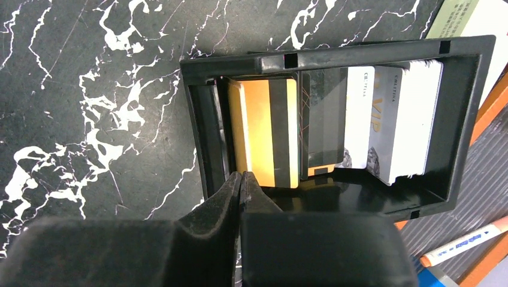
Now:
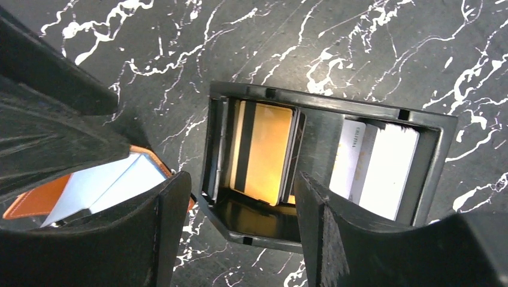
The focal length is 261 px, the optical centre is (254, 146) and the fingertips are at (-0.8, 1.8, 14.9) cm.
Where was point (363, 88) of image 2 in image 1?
[183, 39]
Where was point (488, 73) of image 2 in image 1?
[323, 15]
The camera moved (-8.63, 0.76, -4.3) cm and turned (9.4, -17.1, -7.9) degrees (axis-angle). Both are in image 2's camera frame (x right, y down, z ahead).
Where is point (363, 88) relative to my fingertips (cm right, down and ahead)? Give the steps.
In image 1: (183, 39)
Lens distortion: small
Corrected for the turn = (183, 39) rotated by (-9.4, 17.1, 7.9) degrees = (275, 86)
Shift in x = 275 − 363 = -88 px
Pixels from centre = 275 − 254 = 21 px
Depth = (focal length × move right − pixels from centre × move ahead) ÷ shift = (261 × (-8.63) − 21 × (-4.3)) ÷ (-88) = (-2252.43 − (-90.3)) ÷ (-88) = -2162.13 ÷ (-88) = 24.6 cm
Right of the camera = (x − centre x) × depth ÷ focal length = (363 − 254) × 24.6 ÷ 261 = 10.3 cm
Down from the camera = (y − centre y) × depth ÷ focal length = (88 − 146) × 24.6 ÷ 261 = -5.5 cm
From the fingertips = (right, down, depth) − fingertips = (10.3, -5.5, 24.6) − (-0.8, 1.8, 14.9) = (11.1, -7.3, 9.7) cm
Would the fingertips close on that exact spot? no
